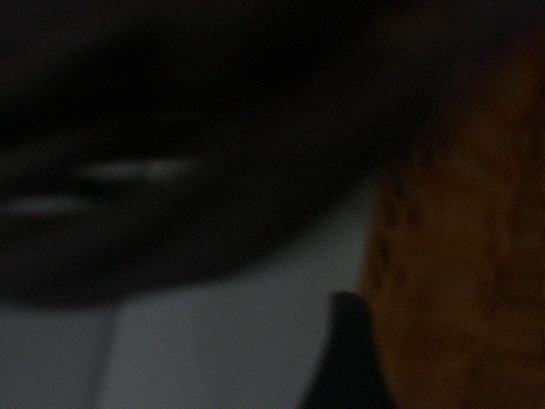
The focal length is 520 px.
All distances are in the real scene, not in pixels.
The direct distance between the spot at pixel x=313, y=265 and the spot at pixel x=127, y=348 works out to 15.6 centimeters.
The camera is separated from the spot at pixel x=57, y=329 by 41.0 centimeters.
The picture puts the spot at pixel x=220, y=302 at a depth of 34.1 centimeters.
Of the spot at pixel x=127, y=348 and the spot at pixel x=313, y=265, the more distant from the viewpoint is the spot at pixel x=127, y=348.
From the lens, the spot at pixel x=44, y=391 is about 40.3 centimeters away.
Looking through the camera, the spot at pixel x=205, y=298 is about 34.7 centimeters away.
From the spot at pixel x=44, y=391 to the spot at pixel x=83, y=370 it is 4.2 centimeters.
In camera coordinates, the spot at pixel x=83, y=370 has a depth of 38.9 centimeters.
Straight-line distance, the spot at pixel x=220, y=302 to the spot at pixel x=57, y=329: 15.5 centimeters.
